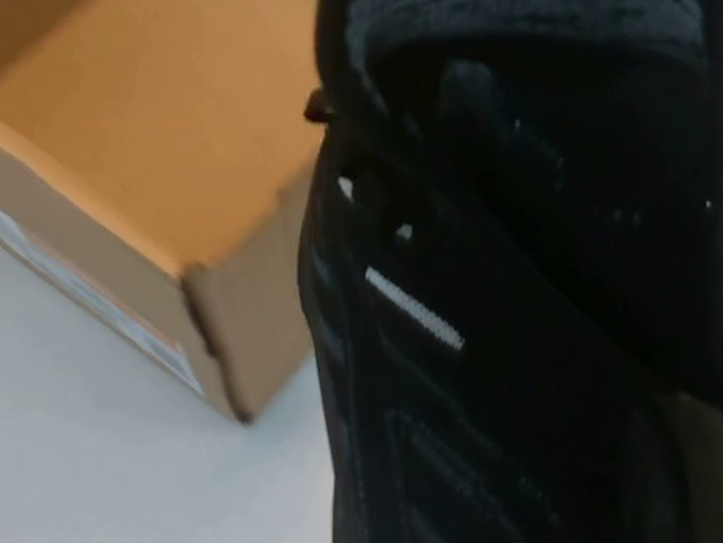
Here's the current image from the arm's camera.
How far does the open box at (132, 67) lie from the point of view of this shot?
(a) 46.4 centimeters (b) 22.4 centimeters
(a) 46.4 centimeters
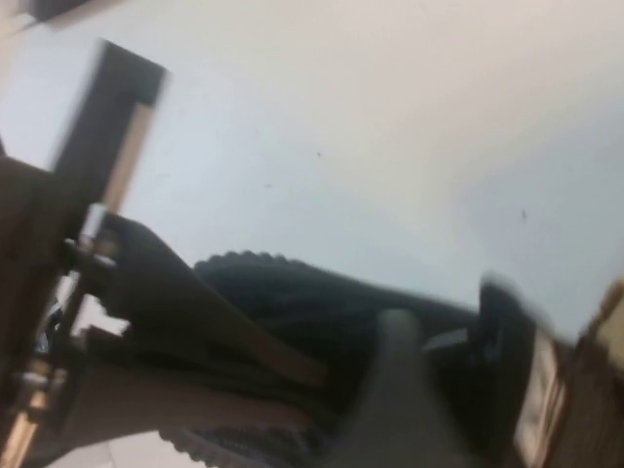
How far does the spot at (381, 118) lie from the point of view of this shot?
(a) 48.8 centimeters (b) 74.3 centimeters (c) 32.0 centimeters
(a) 48.8 centimeters
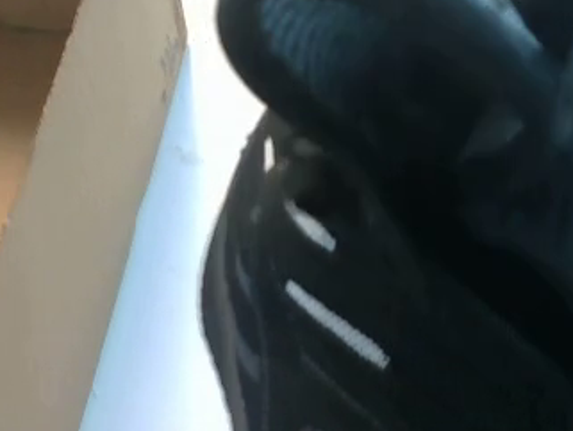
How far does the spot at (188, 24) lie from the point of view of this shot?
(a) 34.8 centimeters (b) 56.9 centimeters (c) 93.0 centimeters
(b) 56.9 centimeters
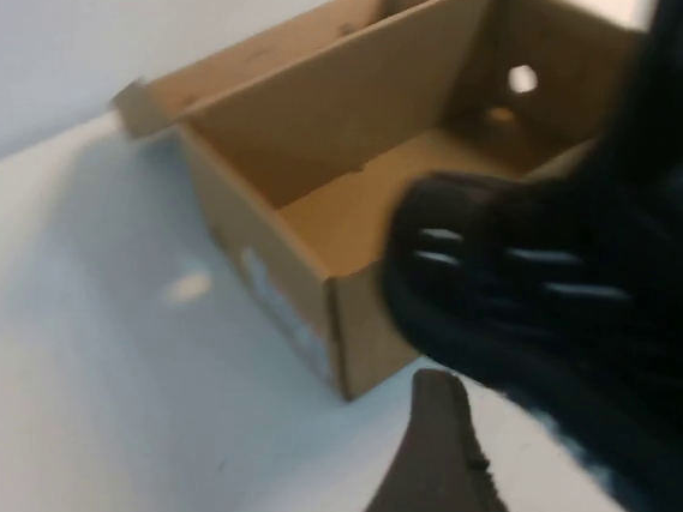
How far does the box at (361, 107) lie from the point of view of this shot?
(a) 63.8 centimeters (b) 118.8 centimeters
(a) 63.8 centimeters
